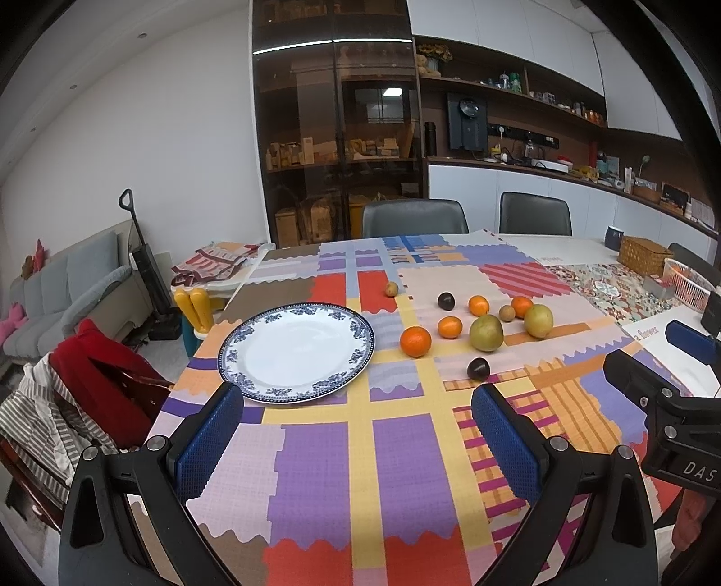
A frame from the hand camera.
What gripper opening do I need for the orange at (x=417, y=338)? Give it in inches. Around 1.6 in.
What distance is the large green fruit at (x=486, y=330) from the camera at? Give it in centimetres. Around 32.1 cm.
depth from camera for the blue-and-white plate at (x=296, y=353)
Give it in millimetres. Around 366 mm.
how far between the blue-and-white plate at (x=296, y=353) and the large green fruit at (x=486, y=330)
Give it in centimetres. Around 25.1 cm.
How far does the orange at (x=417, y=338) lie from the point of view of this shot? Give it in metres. Around 0.334 m.
